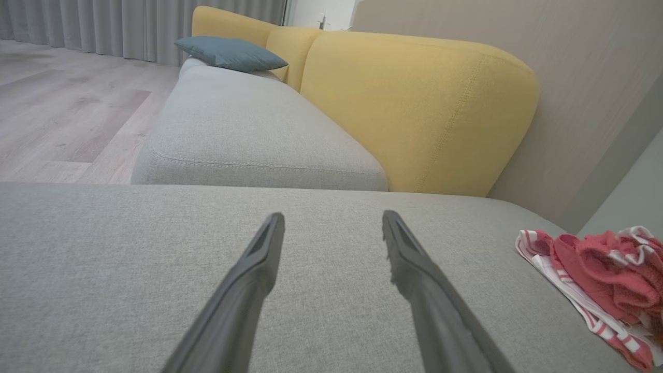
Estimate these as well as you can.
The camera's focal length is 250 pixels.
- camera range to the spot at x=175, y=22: 269 centimetres
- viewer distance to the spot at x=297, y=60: 149 centimetres
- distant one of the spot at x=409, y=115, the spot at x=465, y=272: the spot at x=409, y=115
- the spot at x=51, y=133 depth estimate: 100 centimetres
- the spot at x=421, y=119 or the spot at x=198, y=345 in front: the spot at x=198, y=345
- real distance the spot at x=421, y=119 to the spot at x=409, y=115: 5 centimetres
